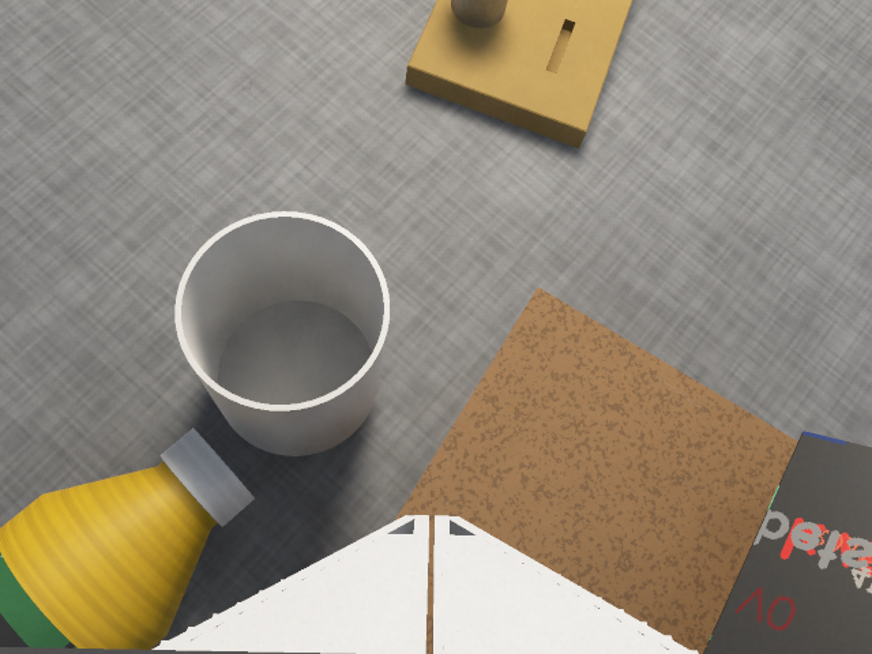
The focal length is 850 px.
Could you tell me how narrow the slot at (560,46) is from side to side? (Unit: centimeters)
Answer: about 0.5 cm
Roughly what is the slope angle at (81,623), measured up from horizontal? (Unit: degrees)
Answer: about 28 degrees
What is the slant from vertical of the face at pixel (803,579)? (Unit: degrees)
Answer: about 47 degrees
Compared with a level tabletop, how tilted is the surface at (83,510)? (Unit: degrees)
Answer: about 39 degrees
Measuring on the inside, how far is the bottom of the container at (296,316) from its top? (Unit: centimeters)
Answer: about 7.0 cm
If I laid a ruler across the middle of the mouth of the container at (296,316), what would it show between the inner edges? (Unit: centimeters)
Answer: about 5.8 cm
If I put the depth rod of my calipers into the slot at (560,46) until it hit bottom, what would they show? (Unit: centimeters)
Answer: about 0.6 cm
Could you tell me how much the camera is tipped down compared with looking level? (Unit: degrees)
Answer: about 70 degrees
